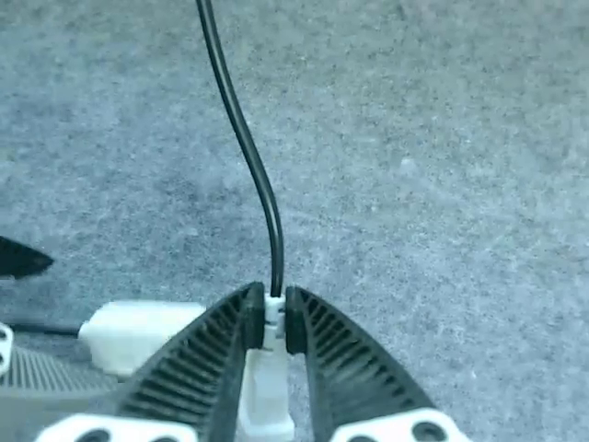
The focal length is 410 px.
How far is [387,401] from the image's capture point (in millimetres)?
83

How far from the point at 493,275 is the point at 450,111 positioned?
0.089 metres

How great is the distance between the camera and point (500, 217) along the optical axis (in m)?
0.205

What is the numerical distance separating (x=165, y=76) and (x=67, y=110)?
0.058 metres

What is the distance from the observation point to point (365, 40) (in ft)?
0.787

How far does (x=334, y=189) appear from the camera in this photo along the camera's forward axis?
214 millimetres

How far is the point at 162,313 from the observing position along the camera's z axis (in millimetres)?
176

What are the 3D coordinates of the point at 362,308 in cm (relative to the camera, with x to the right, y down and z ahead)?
(2.7, 4.1, 19.6)

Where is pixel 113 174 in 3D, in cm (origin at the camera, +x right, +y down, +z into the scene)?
(-10.3, -2.5, 22.3)

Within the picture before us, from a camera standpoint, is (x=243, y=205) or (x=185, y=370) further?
(x=243, y=205)

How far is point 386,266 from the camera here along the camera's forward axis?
0.658 feet

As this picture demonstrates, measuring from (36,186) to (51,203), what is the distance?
0.014 metres

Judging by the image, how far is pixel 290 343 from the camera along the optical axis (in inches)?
4.75

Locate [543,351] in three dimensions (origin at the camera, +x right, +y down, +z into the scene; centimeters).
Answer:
(10.7, 5.8, 18.6)

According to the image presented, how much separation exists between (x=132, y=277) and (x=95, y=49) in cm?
14.3

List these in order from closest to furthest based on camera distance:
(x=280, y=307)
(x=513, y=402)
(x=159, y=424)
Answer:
1. (x=159, y=424)
2. (x=280, y=307)
3. (x=513, y=402)

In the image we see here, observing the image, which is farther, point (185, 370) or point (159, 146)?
point (159, 146)

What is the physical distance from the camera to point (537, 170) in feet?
0.695

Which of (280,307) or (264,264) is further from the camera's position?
(264,264)

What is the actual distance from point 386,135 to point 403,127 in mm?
11

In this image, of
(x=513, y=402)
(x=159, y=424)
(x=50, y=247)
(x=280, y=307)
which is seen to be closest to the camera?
(x=159, y=424)

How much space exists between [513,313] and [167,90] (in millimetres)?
214

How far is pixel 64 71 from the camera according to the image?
24.5 centimetres
